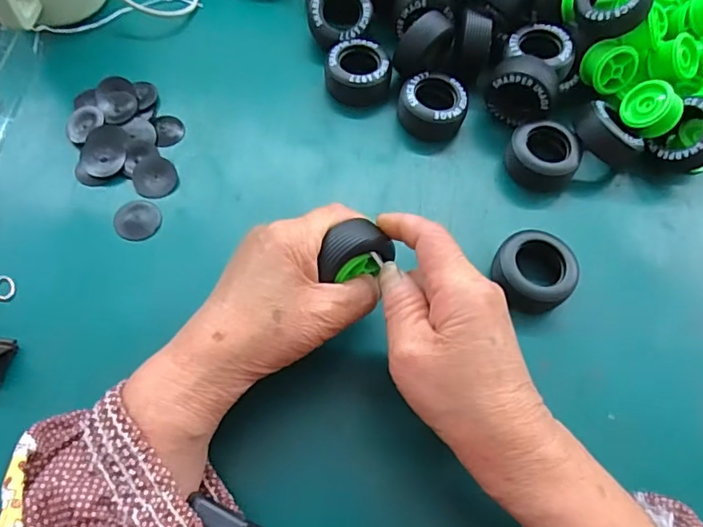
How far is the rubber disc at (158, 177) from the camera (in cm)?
34.5
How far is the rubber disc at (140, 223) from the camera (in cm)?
33.0
